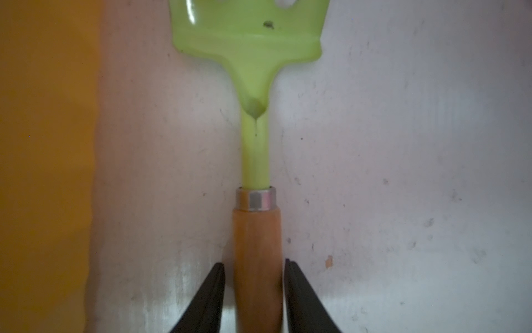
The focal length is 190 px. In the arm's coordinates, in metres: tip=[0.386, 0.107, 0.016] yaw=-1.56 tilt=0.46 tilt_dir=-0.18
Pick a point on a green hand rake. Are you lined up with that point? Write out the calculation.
Green hand rake: at (254, 86)
Spot straight below the gripper: (258, 272)
Error right in the image ~ -0.004 m
Error up in the image ~ 0.084 m
Image right, in the arm's axes = (cos(yaw), sin(yaw)) = (cos(-1.56), sin(-1.56)) = (0.011, -1.000)
Image up, in the arm's axes = (-sin(yaw), cos(yaw)) = (1.000, 0.011)
Move = error right * image right + error up * image up = -0.004 * (0.011, -1.000) + 0.084 * (1.000, 0.011) = (0.084, 0.005) m
New position = tip + move = (0.386, 0.107) + (0.084, 0.005) = (0.470, 0.112) m
Length of the move = sqrt(0.084**2 + 0.005**2) = 0.084 m
Lined up (within 0.02 m)? 0.084 >= 0.02, so no
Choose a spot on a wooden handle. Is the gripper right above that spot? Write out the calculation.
Wooden handle: at (256, 230)
Spot straight below the gripper: (258, 272)
Error right in the image ~ -0.003 m
Error up in the image ~ 0.026 m
Image right, in the arm's axes = (cos(yaw), sin(yaw)) = (cos(-1.56), sin(-1.56)) = (0.011, -1.000)
Image up, in the arm's axes = (-sin(yaw), cos(yaw)) = (1.000, 0.011)
Move = error right * image right + error up * image up = -0.003 * (0.011, -1.000) + 0.026 * (1.000, 0.011) = (0.026, 0.003) m
New position = tip + move = (0.386, 0.107) + (0.026, 0.003) = (0.412, 0.110) m
Length of the move = sqrt(0.026**2 + 0.003**2) = 0.026 m
Lined up (within 0.02 m)? 0.026 >= 0.02, so no
